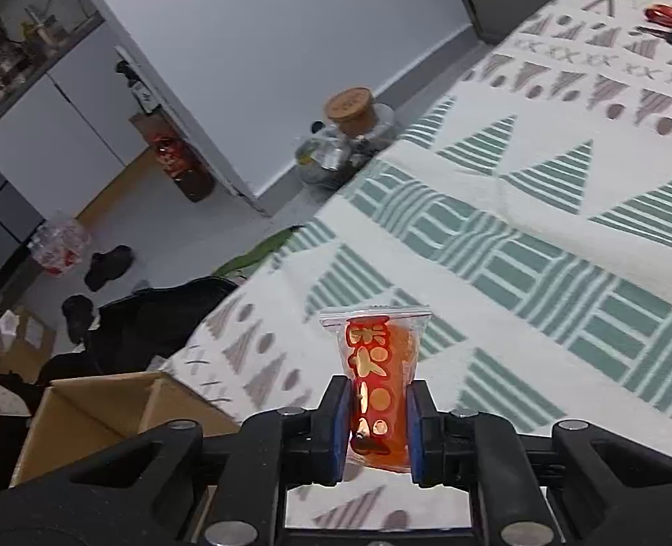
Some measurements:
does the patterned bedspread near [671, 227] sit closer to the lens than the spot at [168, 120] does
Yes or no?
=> yes
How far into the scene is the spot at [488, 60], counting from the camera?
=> 46.2 centimetres
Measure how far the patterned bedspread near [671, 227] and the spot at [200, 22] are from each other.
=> 116.5 centimetres
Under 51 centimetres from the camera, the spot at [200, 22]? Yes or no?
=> no
